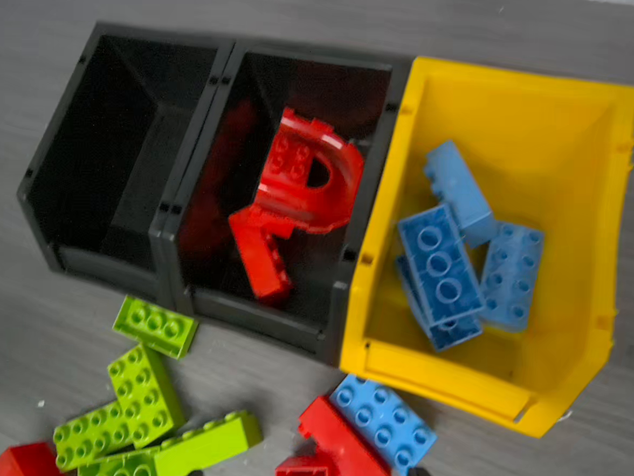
With x increasing rightward, is the step dx from the image centre to the yellow bin at (x=543, y=120) positive?
yes

If pixel rows were numbered from the bottom of the photo upward, which of the red arch or the blue brick at (x=384, y=420) would sit on a lower-numbered row?
the blue brick

Should a rope on the yellow bin at (x=543, y=120) be pulled leftwards to centre it in the frame?
yes

If fog creeps into the image from the top edge, which of the red arch or the blue brick at (x=384, y=420) is swallowed first?
the red arch

